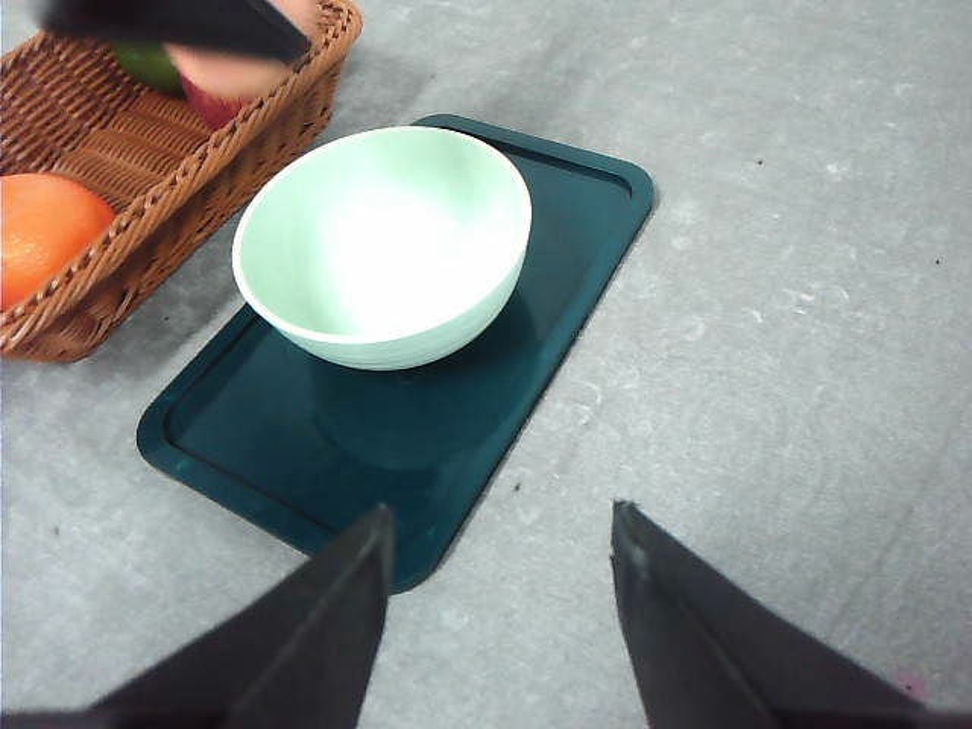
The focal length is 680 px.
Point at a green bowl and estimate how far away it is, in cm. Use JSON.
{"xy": [381, 243], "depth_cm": 35.5}
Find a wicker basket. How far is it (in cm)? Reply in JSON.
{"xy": [137, 146], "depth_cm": 44.7}
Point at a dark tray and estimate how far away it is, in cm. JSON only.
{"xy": [457, 441], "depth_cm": 30.7}
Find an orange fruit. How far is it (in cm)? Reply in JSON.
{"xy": [46, 228], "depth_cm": 32.5}
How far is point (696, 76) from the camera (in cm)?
44.0
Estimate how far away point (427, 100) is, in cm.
45.4
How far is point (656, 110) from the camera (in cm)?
42.5
